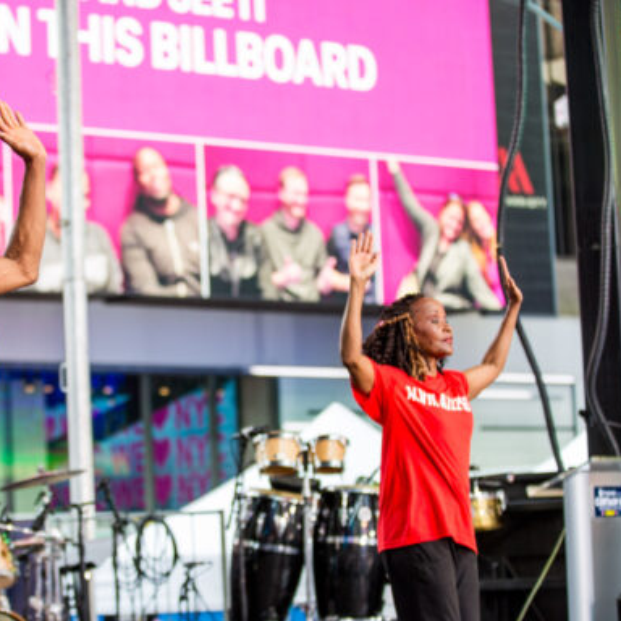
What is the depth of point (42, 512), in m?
10.11
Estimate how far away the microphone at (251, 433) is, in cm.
1027.3
